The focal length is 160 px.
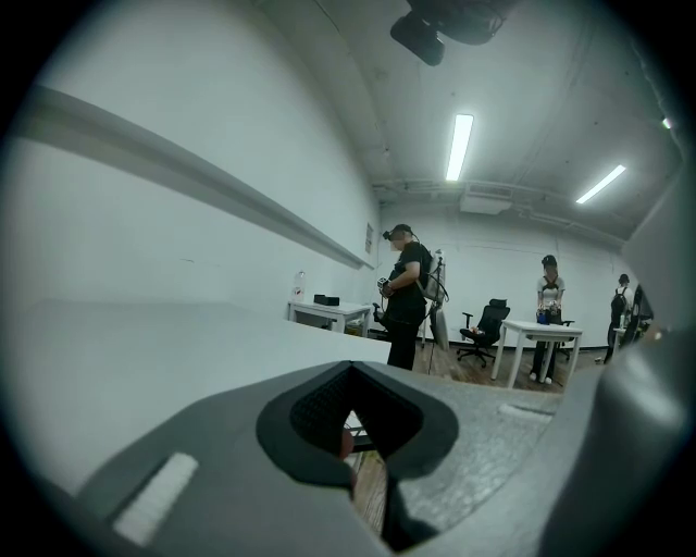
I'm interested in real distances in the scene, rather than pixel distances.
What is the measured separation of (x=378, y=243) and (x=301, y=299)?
2.65 metres

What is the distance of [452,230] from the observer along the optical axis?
3.07m

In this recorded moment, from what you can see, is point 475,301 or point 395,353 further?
point 475,301

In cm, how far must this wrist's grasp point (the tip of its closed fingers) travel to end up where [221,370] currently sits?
34.6

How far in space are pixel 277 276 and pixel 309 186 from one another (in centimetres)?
83.0

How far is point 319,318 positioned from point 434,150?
2.98 m

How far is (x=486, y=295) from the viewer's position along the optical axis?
9.041 ft

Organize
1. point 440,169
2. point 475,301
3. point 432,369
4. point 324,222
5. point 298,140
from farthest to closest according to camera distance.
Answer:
point 475,301 > point 440,169 > point 432,369 > point 324,222 > point 298,140

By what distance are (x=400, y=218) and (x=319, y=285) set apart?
2651 mm

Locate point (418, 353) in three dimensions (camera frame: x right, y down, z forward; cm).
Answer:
(106.5, 115.9, 234.5)

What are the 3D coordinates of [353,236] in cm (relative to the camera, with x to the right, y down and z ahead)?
(5.6, -61.0, 230.8)

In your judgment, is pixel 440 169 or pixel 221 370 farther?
pixel 440 169

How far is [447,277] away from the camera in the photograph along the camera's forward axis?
9.994 ft

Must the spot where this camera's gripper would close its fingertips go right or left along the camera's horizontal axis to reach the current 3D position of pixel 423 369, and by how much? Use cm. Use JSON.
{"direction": "right", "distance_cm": 90.0}

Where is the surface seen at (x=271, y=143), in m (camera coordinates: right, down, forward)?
(-0.537, -0.931, 0.870)

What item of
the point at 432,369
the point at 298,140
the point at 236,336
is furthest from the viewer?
the point at 432,369

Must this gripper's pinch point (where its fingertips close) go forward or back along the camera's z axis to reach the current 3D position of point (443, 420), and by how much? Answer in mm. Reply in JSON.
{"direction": "back", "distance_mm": 55}

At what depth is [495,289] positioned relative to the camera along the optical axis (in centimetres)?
269.9

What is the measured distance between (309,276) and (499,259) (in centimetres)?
367.4

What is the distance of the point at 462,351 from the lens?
7.801 feet

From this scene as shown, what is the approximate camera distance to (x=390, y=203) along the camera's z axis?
356.5cm

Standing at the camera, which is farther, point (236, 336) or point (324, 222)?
point (324, 222)

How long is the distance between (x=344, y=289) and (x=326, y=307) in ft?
3.55

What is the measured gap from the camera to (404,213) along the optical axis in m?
3.46

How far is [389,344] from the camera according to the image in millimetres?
586

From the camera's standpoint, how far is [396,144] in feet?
6.77

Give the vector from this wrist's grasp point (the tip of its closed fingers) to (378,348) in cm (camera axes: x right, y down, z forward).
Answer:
(9.2, 18.7, 42.8)
